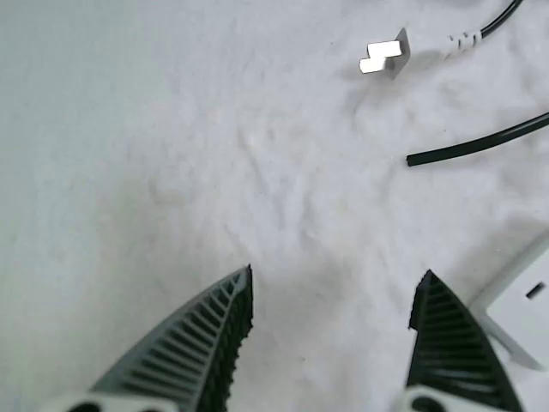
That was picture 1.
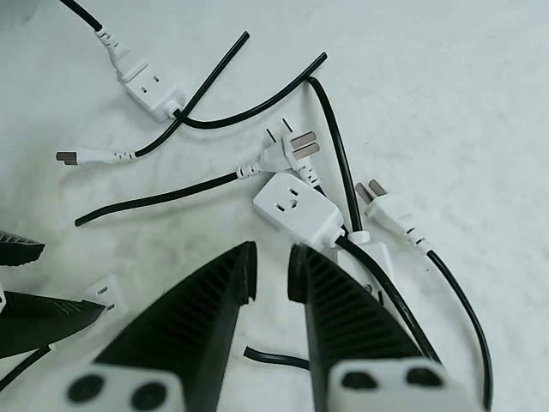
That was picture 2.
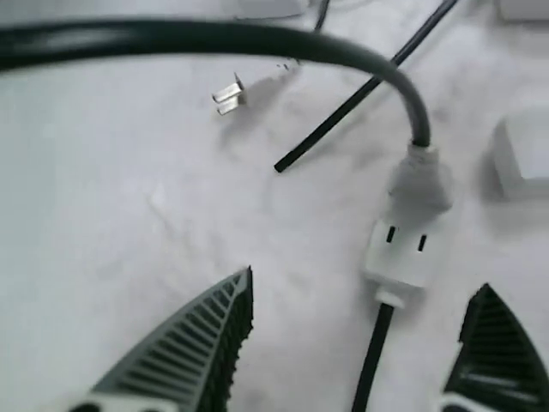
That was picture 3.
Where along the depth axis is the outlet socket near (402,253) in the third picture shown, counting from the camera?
about 14.8 centimeters
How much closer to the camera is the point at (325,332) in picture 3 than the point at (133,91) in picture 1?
3.9 centimeters
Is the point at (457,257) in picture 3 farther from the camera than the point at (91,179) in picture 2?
no
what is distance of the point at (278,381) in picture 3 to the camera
about 16.1 centimeters
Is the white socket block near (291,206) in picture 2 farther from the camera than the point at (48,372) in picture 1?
yes
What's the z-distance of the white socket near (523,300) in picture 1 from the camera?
about 13.1 centimeters
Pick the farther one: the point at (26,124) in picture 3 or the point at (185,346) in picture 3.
the point at (26,124) in picture 3
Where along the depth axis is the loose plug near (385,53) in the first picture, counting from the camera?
about 15.2 centimeters
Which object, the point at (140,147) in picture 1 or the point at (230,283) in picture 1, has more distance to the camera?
the point at (140,147) in picture 1
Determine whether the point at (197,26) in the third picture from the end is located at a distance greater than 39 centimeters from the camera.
no
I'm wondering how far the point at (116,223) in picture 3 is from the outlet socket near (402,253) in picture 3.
about 14.7 centimeters
